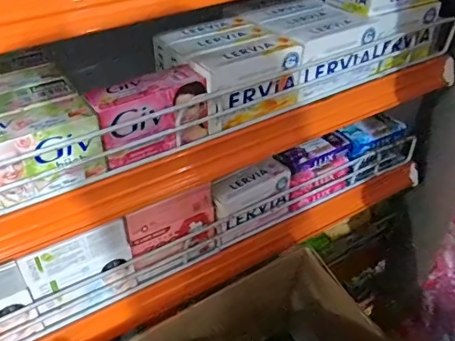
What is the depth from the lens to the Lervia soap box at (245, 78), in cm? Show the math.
Edges: (202, 77), (301, 46)
Physical span across the line of sight ≈ 9.1 cm
Span in the image = √((301 - 202)² + (77 - 46)²) = 104 px
Focal length ≈ 420 px
Depth = focal length × physical span / span in the image = 420 × 9.1 / 104 = 36.8 cm
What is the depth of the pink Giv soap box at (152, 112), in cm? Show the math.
Edges: (99, 127), (206, 92)
Physical span across the line of sight ≈ 9.1 cm
Span in the image = √((206 - 99)² + (127 - 92)²) = 113 px
Depth = focal length × physical span / span in the image = 420 × 9.1 / 113 = 33.8 cm
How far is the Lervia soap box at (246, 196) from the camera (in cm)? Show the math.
Edges: (215, 214), (291, 175)
Physical span across the line of sight ≈ 9.4 cm
Span in the image = √((291 - 215)² + (214 - 175)²) = 85 px
Depth = focal length × physical span / span in the image = 420 × 9.4 / 85 = 46.4 cm
